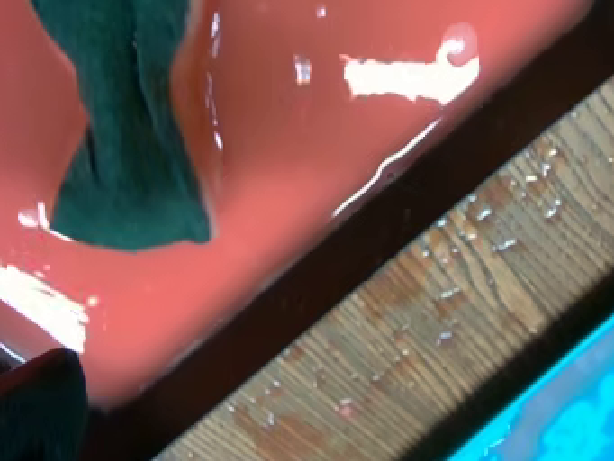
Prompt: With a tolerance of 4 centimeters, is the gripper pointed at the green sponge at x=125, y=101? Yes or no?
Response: No

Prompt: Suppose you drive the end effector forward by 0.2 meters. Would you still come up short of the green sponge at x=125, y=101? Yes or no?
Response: No

